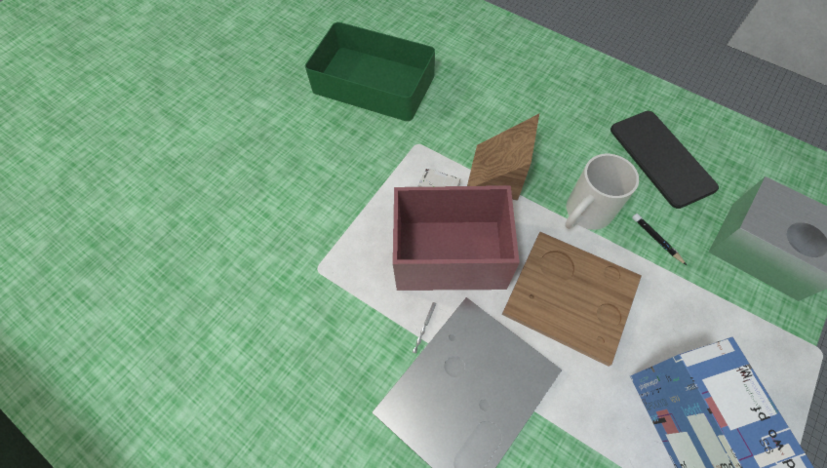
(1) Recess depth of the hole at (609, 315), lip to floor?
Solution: approximately 0.004 meters
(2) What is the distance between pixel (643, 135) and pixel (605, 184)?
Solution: approximately 0.127 meters
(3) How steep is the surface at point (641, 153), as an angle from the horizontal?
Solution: approximately 1 degree
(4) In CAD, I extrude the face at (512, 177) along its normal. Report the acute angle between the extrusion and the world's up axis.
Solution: approximately 90 degrees
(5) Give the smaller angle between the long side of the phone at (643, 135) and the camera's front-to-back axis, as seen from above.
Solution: approximately 22 degrees
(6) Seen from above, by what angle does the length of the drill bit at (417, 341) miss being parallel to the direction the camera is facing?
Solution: approximately 25 degrees
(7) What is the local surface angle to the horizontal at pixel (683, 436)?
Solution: approximately 90 degrees
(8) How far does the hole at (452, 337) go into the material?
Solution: approximately 0.005 meters
